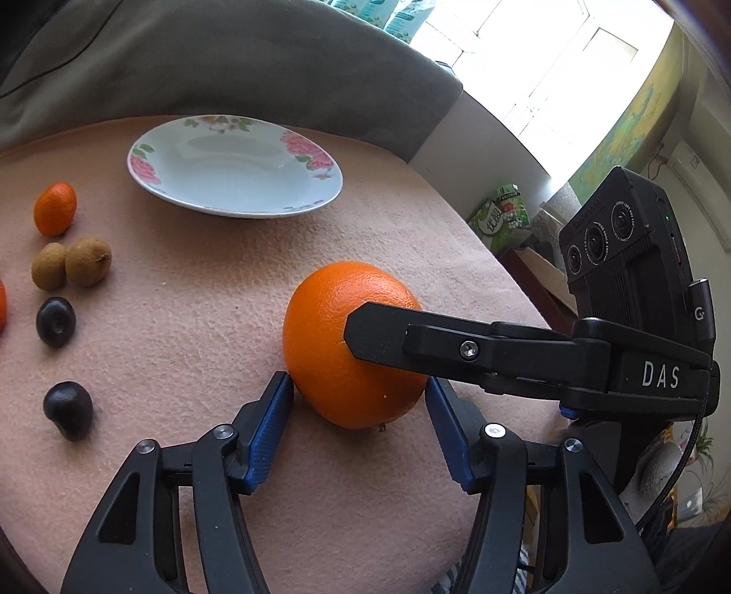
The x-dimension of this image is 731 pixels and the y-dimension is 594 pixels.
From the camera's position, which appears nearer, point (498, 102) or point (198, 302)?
point (198, 302)

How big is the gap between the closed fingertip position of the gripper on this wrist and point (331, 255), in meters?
0.100

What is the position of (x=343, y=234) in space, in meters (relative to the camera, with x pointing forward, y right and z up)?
(0.223, -0.014, 0.056)

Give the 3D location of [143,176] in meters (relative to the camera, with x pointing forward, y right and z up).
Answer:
(0.125, -0.139, 0.081)

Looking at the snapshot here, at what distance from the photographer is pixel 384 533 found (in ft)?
0.316

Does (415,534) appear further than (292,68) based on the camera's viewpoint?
No

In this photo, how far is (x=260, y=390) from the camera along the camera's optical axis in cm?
11.7

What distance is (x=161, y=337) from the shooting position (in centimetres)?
10.7

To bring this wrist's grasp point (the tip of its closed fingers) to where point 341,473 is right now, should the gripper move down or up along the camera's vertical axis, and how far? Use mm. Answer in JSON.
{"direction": "down", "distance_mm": 41}

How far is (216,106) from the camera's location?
22.6cm

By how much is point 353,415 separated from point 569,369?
0.075 meters

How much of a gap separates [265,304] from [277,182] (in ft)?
0.419

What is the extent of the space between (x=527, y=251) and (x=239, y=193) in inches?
28.89

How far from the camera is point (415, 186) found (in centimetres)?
37.6

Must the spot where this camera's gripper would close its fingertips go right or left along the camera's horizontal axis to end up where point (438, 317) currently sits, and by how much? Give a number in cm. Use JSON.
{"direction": "right", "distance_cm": 2.4}

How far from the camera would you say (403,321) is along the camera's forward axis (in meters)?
0.083

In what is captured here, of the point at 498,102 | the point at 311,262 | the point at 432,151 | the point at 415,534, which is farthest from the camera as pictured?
the point at 498,102

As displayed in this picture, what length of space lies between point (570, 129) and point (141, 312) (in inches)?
86.66

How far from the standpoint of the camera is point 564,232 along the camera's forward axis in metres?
0.140

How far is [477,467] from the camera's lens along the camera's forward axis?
6.5cm

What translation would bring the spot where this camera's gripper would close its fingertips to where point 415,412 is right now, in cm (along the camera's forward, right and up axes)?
(1.7, 3.1, -2.6)

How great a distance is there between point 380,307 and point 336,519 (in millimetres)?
93

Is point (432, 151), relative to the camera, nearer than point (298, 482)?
No

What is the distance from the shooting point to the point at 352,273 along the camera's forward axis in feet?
0.370

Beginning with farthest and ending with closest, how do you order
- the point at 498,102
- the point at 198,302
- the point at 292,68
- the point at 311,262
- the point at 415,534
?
the point at 498,102 > the point at 292,68 > the point at 311,262 > the point at 198,302 > the point at 415,534

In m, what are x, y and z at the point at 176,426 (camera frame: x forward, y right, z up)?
(0.089, -0.075, -0.050)

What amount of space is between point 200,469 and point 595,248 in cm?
18.8
